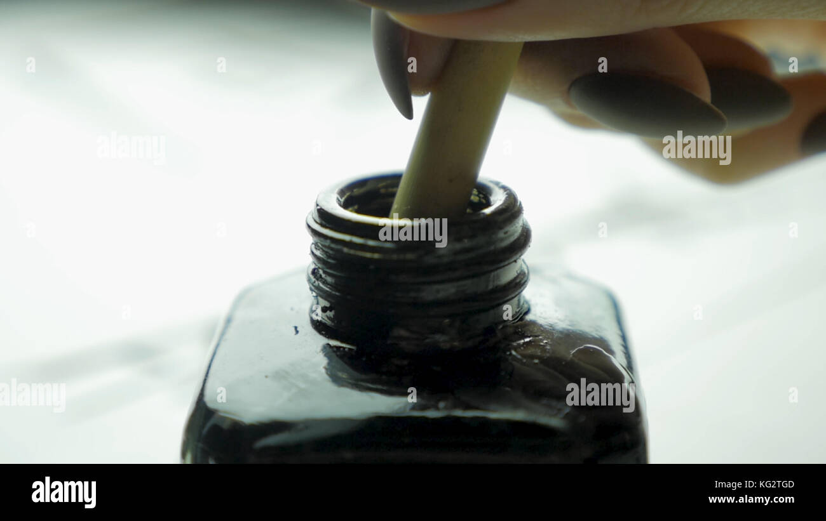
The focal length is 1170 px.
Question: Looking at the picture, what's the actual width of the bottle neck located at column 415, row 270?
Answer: Maybe 0.024 m.

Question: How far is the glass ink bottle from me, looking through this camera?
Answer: It's roughly 0.130 m from the lens.

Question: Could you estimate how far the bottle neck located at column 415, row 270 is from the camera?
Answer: The bottle neck located at column 415, row 270 sits about 0.127 m away.

